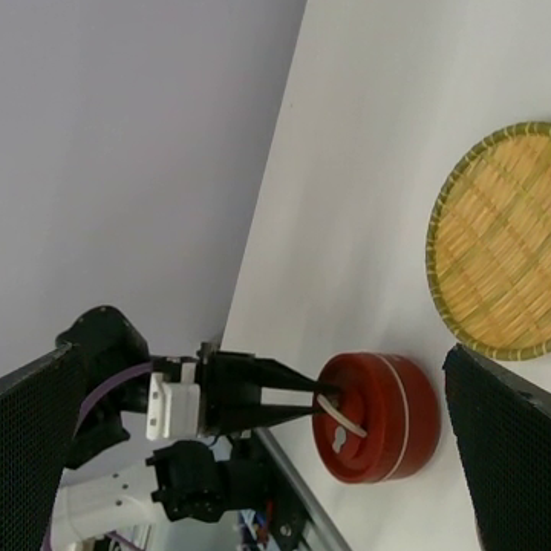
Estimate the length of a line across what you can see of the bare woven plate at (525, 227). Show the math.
Actual size ≈ 17.5 cm
Edges: (524, 123), (524, 358)
Size in pixels = 358 − 123 = 235 px
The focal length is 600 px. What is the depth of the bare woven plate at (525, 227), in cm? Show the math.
Distance = focal length × actual size / size in pixels = 600 × 17.5 / 235 = 44.7 cm
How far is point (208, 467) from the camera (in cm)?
71.4
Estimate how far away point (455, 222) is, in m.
0.510
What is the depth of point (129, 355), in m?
0.520
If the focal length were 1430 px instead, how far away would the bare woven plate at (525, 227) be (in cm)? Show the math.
Distance = focal length × actual size / size in pixels = 1430 × 17.5 / 235 = 106.5 cm
